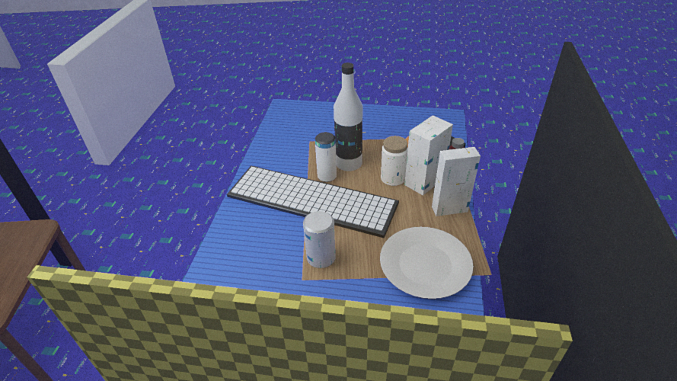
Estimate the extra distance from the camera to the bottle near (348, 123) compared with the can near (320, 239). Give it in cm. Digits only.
22.0
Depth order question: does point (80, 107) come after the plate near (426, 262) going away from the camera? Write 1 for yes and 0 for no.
1
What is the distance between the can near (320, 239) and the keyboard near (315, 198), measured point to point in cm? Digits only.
23.4
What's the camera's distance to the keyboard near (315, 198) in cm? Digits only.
118.8
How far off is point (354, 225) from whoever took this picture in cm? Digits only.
111.6
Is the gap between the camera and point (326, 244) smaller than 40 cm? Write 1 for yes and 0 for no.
0
